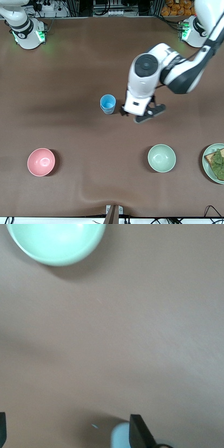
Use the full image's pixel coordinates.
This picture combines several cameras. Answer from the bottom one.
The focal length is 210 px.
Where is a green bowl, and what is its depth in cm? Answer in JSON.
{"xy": [55, 236], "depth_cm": 32.4}
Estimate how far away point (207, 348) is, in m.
0.35
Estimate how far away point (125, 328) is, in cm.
35.3
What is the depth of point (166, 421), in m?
0.37
